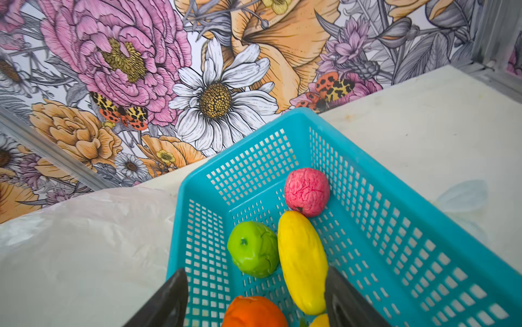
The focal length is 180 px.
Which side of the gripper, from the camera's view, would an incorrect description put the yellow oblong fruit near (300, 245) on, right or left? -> left
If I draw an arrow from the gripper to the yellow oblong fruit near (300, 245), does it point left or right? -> right
